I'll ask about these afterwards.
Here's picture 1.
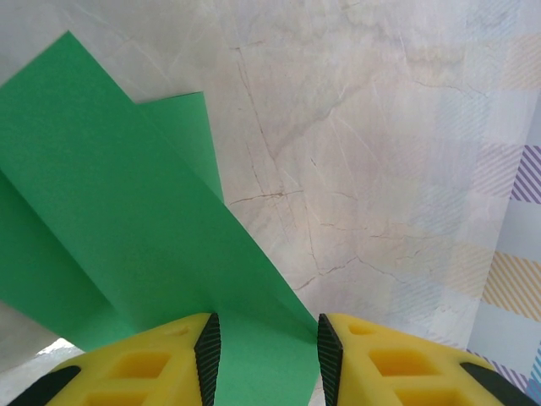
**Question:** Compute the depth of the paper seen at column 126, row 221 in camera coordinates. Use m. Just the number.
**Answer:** 0.089

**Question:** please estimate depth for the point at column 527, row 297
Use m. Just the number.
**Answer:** 0.503

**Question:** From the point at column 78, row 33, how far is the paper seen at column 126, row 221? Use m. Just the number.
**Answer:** 0.047

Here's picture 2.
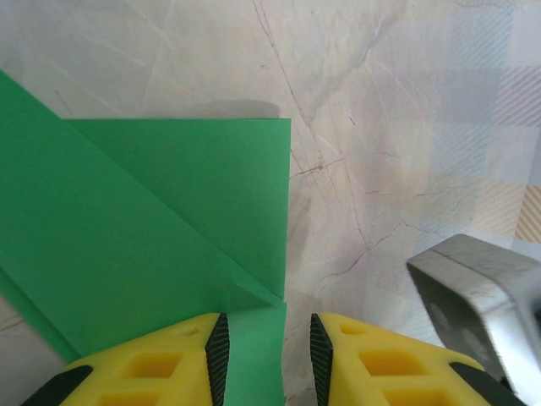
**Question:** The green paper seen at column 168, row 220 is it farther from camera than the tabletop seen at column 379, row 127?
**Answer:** no

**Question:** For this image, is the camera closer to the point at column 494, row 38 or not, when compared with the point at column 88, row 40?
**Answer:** no

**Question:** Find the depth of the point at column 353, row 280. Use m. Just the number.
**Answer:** 0.148

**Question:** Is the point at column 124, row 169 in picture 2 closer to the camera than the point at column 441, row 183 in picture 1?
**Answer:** yes

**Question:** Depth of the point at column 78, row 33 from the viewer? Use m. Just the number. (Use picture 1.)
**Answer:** 0.078

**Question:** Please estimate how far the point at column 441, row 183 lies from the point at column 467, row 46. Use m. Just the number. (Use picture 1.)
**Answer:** 0.103

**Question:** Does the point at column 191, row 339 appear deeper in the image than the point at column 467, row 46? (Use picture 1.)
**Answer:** no

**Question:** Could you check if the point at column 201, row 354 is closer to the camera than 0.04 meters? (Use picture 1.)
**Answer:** no

